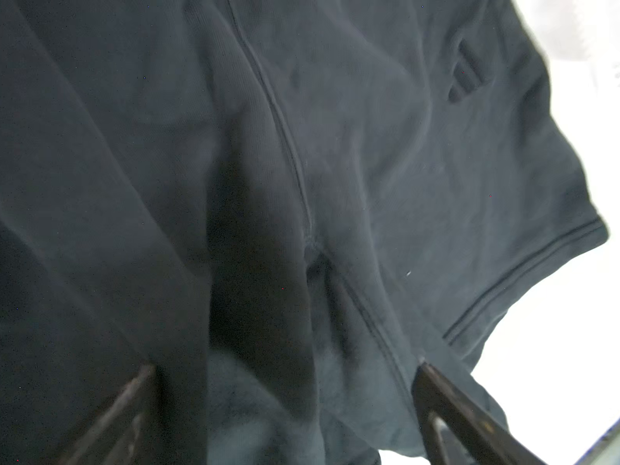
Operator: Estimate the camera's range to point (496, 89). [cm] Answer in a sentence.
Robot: Point (496, 89) is at a depth of 24.9cm.
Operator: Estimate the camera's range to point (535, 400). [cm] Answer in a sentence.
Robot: Point (535, 400) is at a depth of 25.5cm.
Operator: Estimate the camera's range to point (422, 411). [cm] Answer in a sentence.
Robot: Point (422, 411) is at a depth of 9.5cm.
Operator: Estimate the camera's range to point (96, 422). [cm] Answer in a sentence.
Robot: Point (96, 422) is at a depth of 6.3cm.
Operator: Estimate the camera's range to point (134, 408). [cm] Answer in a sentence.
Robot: Point (134, 408) is at a depth of 7.5cm.
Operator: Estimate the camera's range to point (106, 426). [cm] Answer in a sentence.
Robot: Point (106, 426) is at a depth of 6.4cm.
